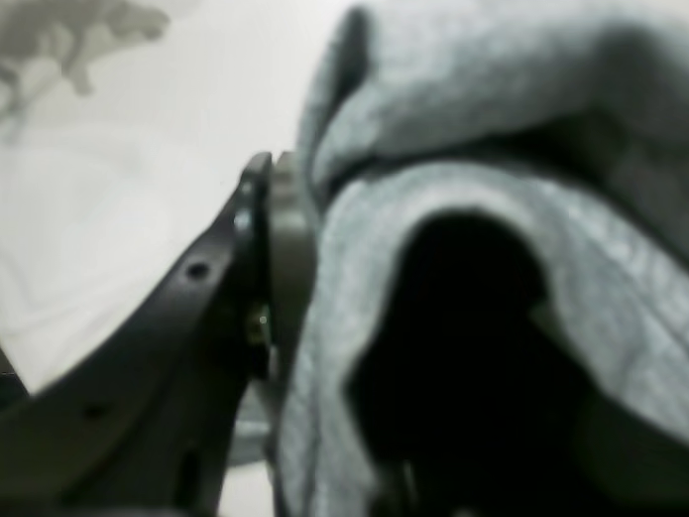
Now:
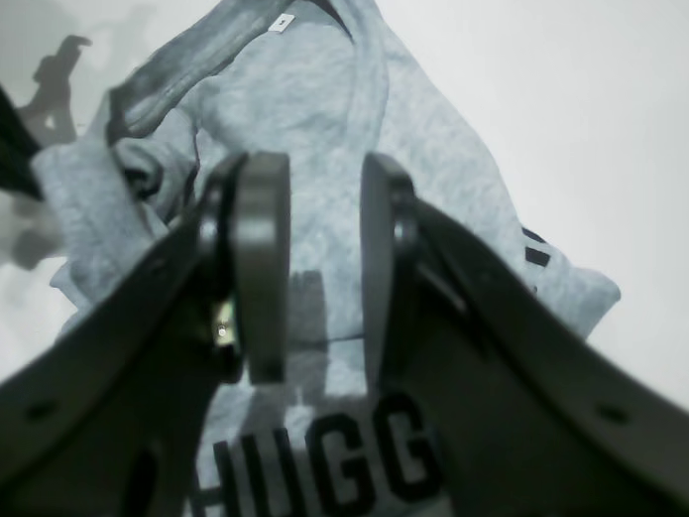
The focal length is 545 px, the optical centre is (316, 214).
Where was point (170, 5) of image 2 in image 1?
[276, 83]
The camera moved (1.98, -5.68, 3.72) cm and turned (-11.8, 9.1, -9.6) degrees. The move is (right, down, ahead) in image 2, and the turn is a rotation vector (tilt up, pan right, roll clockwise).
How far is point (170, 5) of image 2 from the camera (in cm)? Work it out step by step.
Match in image 1: (276, 83)
Lens distortion: small
Without the rotation = (276, 83) rotated by (11.8, -9.1, 9.6) degrees = (216, -61)
Disparity in y = -61 - 5 = -66 px
Pixels from centre = -61 - 214 = -275 px
Depth = (focal length · move down - pixels from centre · move ahead) / disparity = (545 · (-5.68) - (-275) · 3.72) / (-66) = (-3095.6 - (-1023)) / (-66) = -2072.6 / (-66) = 31.4 cm
